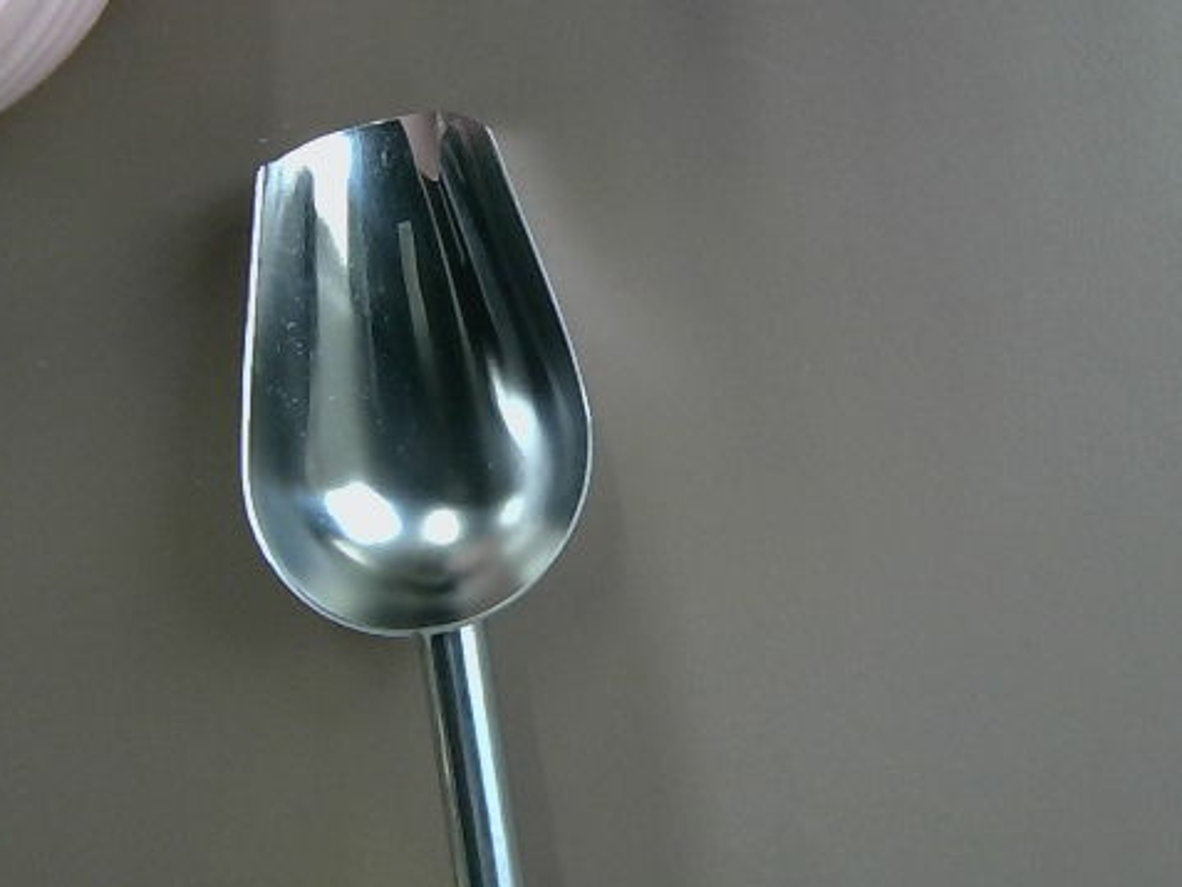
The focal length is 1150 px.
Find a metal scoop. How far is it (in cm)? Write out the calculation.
Pixel: (417, 424)
Edge pixels: (251, 522), (573, 522)
Apparent size = 573 - 251 = 322 px
True size: about 8.8 cm
Distance from the camera = focal length * true size / apparent size = 1150 * 8.8 / 322 = 31.4 cm
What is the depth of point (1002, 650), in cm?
33.7
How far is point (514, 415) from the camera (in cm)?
31.6
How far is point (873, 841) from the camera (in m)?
0.343
